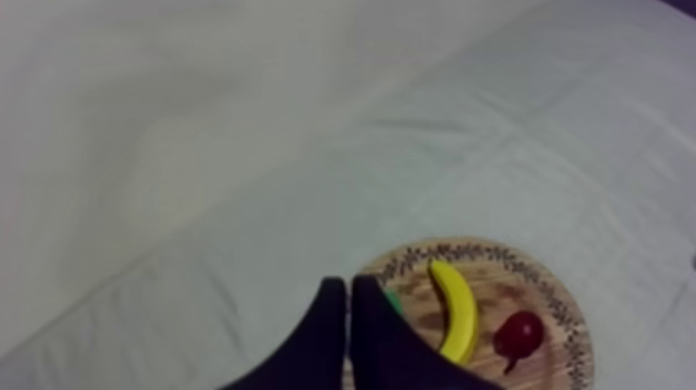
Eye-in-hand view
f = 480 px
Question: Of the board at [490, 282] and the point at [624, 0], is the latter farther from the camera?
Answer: yes

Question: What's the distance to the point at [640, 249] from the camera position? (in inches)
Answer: I'd estimate 22.5 inches.

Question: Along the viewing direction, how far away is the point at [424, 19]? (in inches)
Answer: I'd estimate 30.1 inches.

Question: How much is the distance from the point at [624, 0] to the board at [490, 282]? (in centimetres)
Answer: Approximately 89.8 centimetres.

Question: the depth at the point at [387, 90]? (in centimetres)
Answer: About 80.4 centimetres from the camera.

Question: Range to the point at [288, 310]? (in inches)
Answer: It's 23.0 inches away.

